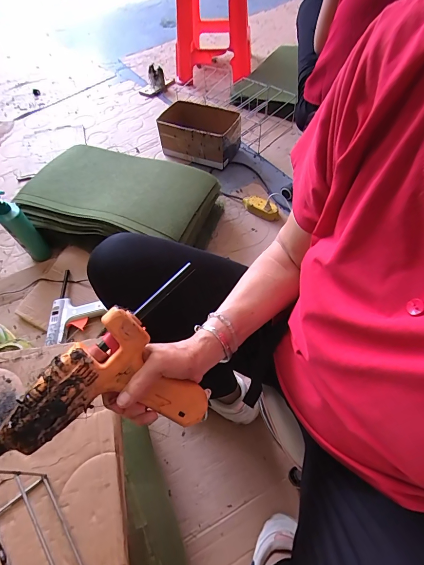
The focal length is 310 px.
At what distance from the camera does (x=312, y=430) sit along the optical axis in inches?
15.42

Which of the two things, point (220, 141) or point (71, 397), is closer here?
point (71, 397)

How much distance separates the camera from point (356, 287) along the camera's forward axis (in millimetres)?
268

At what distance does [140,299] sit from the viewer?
530 millimetres

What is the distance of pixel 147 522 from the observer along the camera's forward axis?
62.2 cm

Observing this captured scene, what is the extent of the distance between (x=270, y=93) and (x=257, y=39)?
34.18 inches

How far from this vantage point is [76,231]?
3.046 feet

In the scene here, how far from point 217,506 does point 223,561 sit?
0.290ft

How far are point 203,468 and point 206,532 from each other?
0.109 meters

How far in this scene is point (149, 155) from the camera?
1307mm

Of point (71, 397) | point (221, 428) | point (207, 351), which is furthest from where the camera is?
point (221, 428)

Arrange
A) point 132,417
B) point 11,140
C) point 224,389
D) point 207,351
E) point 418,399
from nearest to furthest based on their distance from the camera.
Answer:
point 418,399 < point 132,417 < point 207,351 < point 224,389 < point 11,140

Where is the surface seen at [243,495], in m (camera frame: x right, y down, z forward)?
(0.067, 0.446, 0.652)

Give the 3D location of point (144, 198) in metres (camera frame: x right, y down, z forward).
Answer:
(-0.201, -0.252, 0.933)

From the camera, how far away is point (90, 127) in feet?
4.615

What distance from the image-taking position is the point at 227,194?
115.3 cm

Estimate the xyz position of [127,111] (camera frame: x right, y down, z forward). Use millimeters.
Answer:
(-397, -802, 1465)

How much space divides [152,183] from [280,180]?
0.489 m

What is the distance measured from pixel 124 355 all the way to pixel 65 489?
217 millimetres

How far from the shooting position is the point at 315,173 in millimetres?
299

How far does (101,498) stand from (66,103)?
1.665 meters

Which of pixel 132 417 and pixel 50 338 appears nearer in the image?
pixel 132 417

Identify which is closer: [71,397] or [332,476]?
[71,397]
